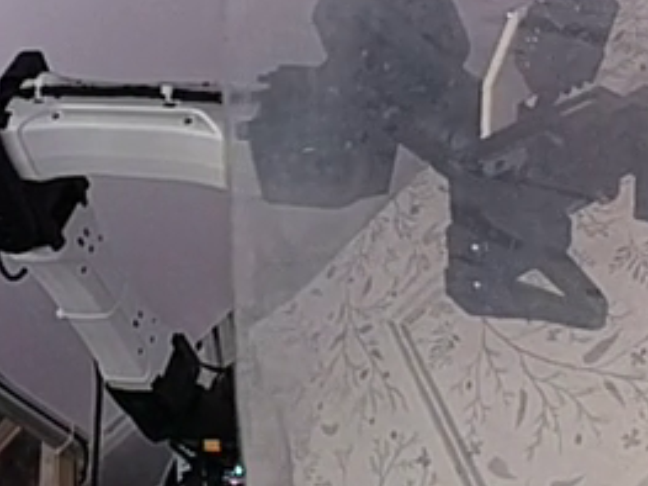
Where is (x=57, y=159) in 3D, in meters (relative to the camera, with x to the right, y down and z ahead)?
(-0.174, -0.053, 0.531)

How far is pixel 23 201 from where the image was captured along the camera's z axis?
563 millimetres

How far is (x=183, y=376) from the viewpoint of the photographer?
77.4cm

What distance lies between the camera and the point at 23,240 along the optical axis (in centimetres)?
58.7

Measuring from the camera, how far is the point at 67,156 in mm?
528

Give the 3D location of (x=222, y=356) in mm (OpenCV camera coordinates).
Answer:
(-119, 136, 995)

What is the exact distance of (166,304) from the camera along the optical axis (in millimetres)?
1012

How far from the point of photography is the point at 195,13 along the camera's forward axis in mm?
859

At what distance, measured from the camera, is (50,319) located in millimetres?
991

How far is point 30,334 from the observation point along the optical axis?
997 mm

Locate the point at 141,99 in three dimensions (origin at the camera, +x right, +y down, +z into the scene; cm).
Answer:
(-11.3, -8.8, 50.7)

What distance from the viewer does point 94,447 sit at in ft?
3.46
